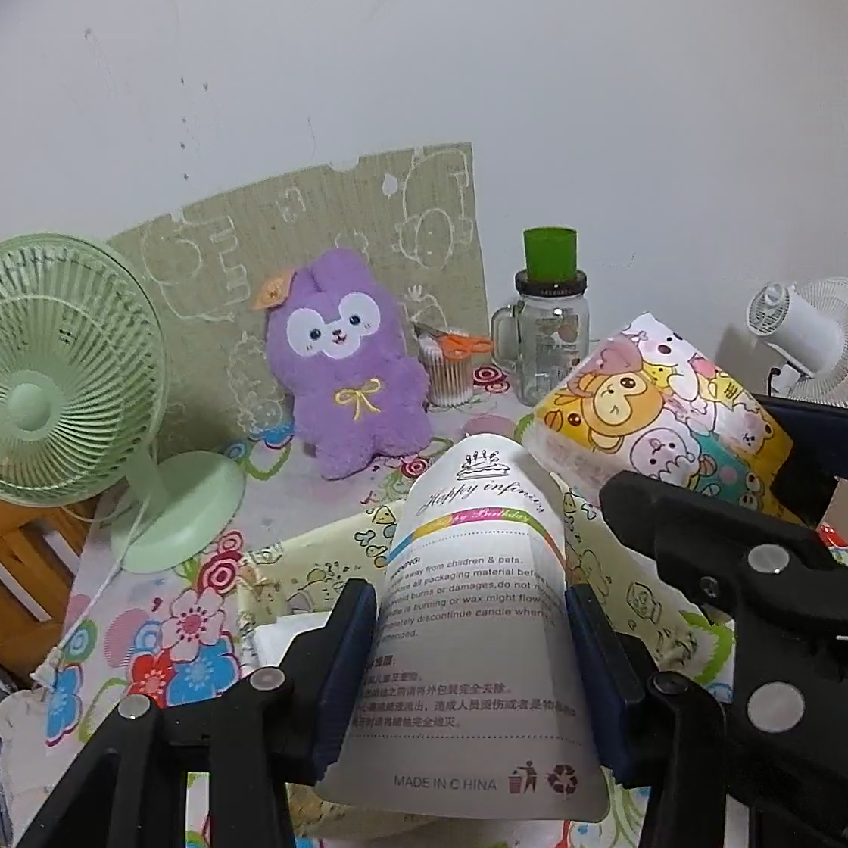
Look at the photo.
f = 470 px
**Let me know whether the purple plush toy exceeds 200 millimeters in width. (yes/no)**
No.

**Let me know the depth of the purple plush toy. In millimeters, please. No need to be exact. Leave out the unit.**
413

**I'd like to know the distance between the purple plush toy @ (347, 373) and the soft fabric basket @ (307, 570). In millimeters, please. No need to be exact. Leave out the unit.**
214

